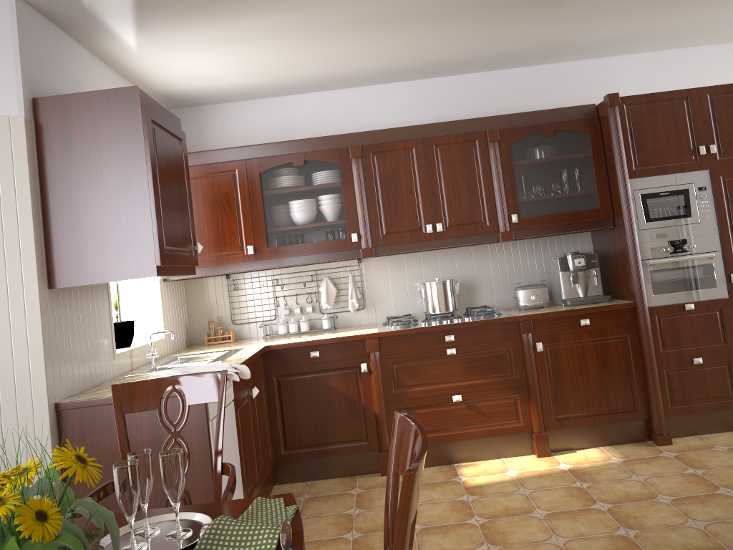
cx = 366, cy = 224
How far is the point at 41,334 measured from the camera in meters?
2.43

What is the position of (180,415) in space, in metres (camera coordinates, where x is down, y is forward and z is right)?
(0.56, 1.85, -0.54)

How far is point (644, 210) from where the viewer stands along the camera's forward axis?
3.75 m

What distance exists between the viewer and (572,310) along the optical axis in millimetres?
3662

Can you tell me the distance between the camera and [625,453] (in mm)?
3507

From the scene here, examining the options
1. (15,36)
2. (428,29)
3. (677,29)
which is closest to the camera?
(15,36)

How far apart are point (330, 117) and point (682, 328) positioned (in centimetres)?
259

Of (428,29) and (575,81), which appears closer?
(428,29)

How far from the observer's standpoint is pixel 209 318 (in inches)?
169

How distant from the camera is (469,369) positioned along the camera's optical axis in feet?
12.1

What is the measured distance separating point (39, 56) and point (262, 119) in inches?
72.6

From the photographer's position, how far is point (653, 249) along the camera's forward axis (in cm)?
373

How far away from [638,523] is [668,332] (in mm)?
1372

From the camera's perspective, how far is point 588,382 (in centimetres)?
368

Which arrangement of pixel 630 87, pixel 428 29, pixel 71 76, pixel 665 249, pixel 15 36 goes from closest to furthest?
pixel 15 36
pixel 71 76
pixel 428 29
pixel 665 249
pixel 630 87

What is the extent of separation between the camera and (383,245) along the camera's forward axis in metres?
3.86

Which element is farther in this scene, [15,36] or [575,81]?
[575,81]

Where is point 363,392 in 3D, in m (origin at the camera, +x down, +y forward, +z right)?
(0.98, 3.69, -0.02)

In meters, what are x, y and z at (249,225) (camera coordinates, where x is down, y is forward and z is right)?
(0.01, 3.88, -0.72)

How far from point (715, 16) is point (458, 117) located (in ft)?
5.43

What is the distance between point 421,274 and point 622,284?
1270mm

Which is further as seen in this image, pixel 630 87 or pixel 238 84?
pixel 630 87

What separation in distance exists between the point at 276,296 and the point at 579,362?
1.96 metres
